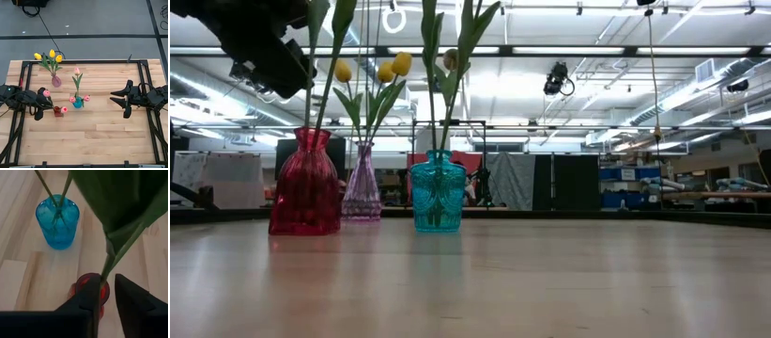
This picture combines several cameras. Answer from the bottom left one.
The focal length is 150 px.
Depth aside, aligning with the teal vase at (57, 221) needs a move of 7.0 cm to the left and 2.4 cm up.
Only counting the approach direction, the teal vase at (57, 221) is forward of the fingertip plane by 15.0 cm.
